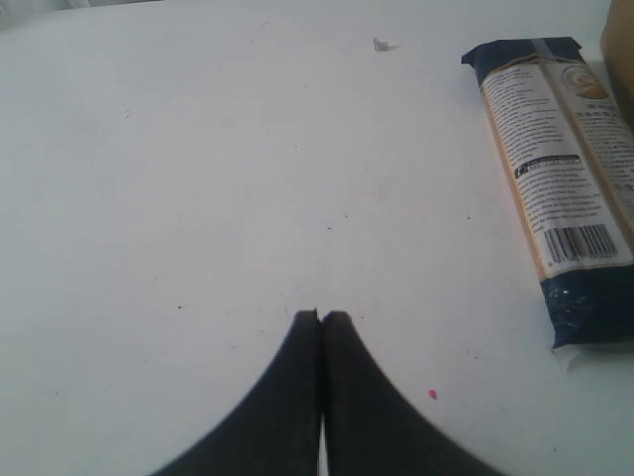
the pasta packet near column 560, row 189 distance (gripper tips): 9.7 in
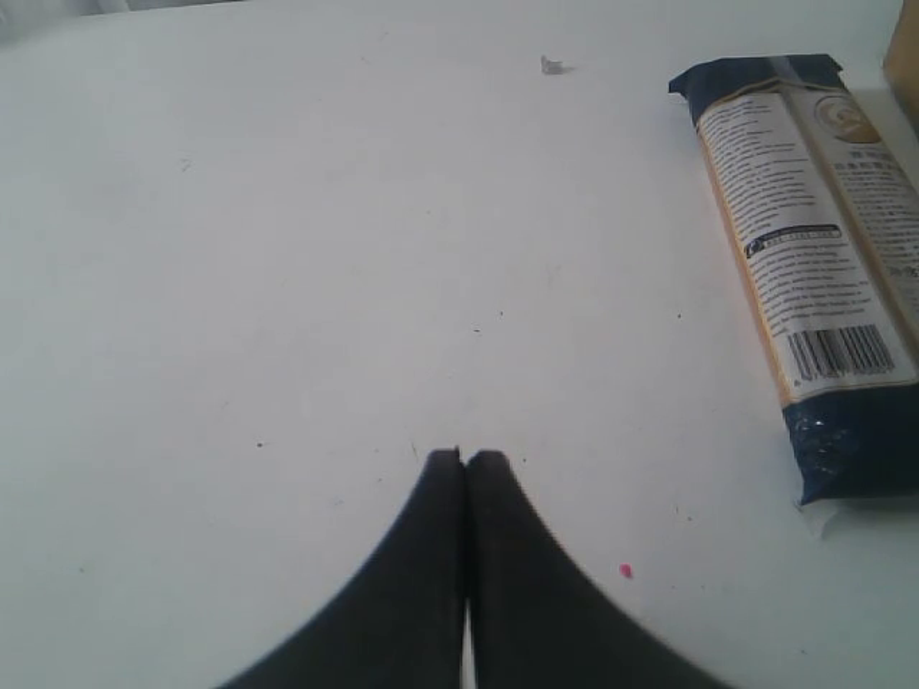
the pasta packet near column 817, row 243 distance (gripper tips): 10.4 in
